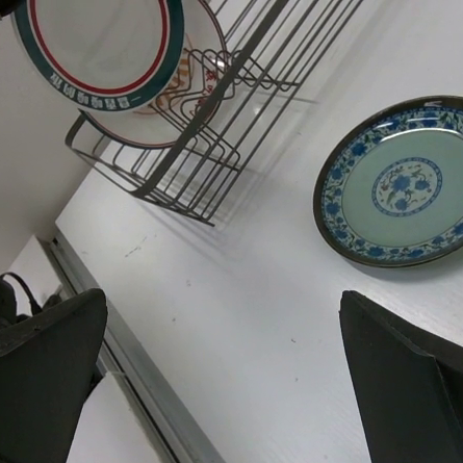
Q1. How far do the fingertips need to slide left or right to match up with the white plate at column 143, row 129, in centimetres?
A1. 10.7 to the left

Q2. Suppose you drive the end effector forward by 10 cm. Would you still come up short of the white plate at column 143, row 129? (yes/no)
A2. Yes.

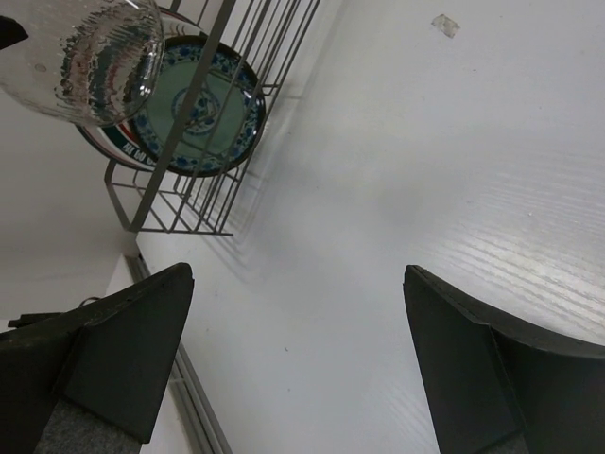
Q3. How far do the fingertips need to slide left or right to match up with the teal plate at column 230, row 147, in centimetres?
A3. 8.6 to the left

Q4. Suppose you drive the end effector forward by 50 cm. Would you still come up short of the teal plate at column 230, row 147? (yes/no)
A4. No.

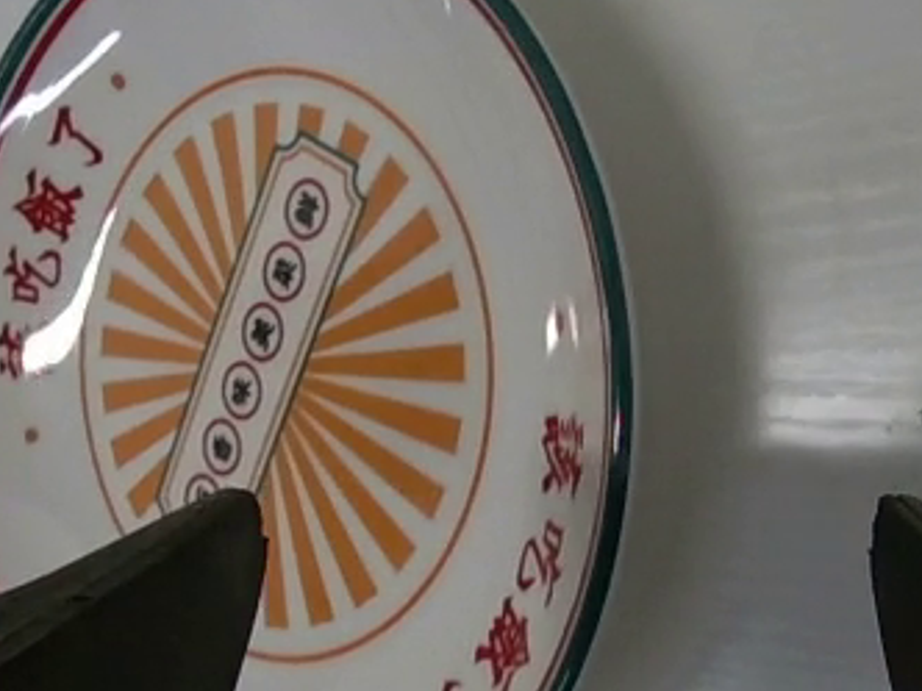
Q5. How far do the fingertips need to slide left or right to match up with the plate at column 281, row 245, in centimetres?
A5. 6.2 to the left

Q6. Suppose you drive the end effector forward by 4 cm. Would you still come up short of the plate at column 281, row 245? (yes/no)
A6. Yes.

